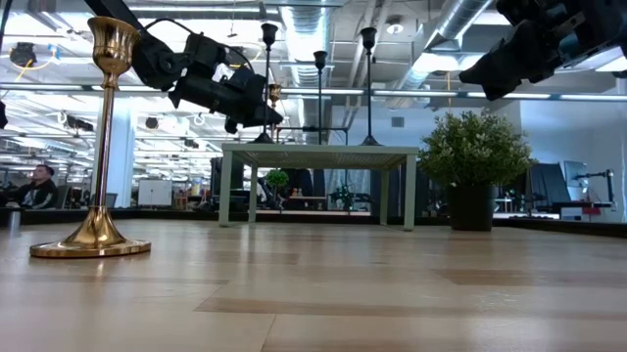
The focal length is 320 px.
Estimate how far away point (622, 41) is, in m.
0.35
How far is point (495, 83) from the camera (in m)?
0.37
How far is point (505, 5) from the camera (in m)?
0.38
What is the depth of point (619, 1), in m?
0.34
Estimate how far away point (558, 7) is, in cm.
33.9
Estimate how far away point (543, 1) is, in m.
0.34
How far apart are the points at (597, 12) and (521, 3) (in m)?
0.11
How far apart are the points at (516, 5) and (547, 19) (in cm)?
4.3
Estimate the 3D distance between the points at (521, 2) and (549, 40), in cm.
6.7
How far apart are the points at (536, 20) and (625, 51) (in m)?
0.12
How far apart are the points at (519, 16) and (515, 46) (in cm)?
6.2
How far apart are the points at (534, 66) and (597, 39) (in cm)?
6.4
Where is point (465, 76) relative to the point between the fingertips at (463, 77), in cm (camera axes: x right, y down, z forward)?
0.0, 0.0, -0.4
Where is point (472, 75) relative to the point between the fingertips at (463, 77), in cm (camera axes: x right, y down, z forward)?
0.7, 0.0, -0.6
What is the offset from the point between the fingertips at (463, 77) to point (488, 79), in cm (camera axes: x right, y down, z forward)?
2.3, 0.5, -1.0
